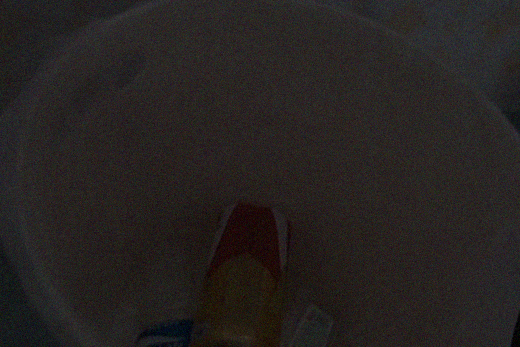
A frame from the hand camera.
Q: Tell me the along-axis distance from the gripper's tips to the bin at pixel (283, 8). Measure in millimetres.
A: 277 millimeters
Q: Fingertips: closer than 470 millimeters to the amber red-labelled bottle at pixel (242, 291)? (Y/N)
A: Y
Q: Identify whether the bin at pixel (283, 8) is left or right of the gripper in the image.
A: right
